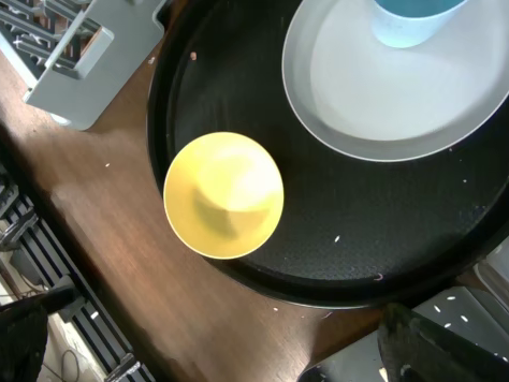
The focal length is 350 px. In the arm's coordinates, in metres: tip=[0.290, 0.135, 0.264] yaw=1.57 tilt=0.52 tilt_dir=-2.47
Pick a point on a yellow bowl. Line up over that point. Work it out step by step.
Yellow bowl: at (224, 181)
Where the gripper would land: (303, 220)
Offset right in the image ≈ -0.081 m
Offset up in the image ≈ 0.038 m
Image right, in the arm's axes = (cos(yaw), sin(yaw)) = (cos(1.57), sin(1.57)) = (0.001, 1.000)
Image up, in the arm's axes = (-sin(yaw), cos(yaw)) = (-1.000, 0.001)
Move = offset right × image right + offset up × image up = -0.081 × (0.001, 1.000) + 0.038 × (-1.000, 0.001) = (-0.038, -0.081) m
Goal = tip + move = (0.290, 0.135) + (-0.038, -0.081) = (0.252, 0.054) m
Distance to move = √((-0.038)² + (-0.081)²) = 0.089 m
Lined up already (within 0.02 m)? 0.089 ≥ 0.02, so no
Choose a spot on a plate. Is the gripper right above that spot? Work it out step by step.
Plate: at (389, 102)
Where the gripper would land: (303, 220)
Offset right in the image ≈ 0.076 m
Offset up in the image ≈ 0.111 m
Image right, in the arm's axes = (cos(yaw), sin(yaw)) = (cos(1.57), sin(1.57)) = (0.001, 1.000)
Image up, in the arm's axes = (-sin(yaw), cos(yaw)) = (-1.000, 0.001)
Move = offset right × image right + offset up × image up = 0.076 × (0.001, 1.000) + 0.111 × (-1.000, 0.001) = (-0.111, 0.076) m
Goal = tip + move = (0.290, 0.135) + (-0.111, 0.076) = (0.179, 0.211) m
Distance to move = √((-0.111)² + 0.076²) = 0.135 m
Lined up (within 0.02 m)? 0.135 ≥ 0.02, so no
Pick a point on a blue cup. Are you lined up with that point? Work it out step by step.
Blue cup: at (408, 20)
Where the gripper would land: (303, 220)
Offset right in the image ≈ 0.077 m
Offset up in the image ≈ 0.149 m
Image right, in the arm's axes = (cos(yaw), sin(yaw)) = (cos(1.57), sin(1.57)) = (0.001, 1.000)
Image up, in the arm's axes = (-sin(yaw), cos(yaw)) = (-1.000, 0.001)
Move = offset right × image right + offset up × image up = 0.077 × (0.001, 1.000) + 0.149 × (-1.000, 0.001) = (-0.149, 0.077) m
Goal = tip + move = (0.290, 0.135) + (-0.149, 0.077) = (0.141, 0.212) m
Distance to move = √((-0.149)² + 0.077²) = 0.168 m
Lined up (within 0.02 m)? 0.168 ≥ 0.02, so no
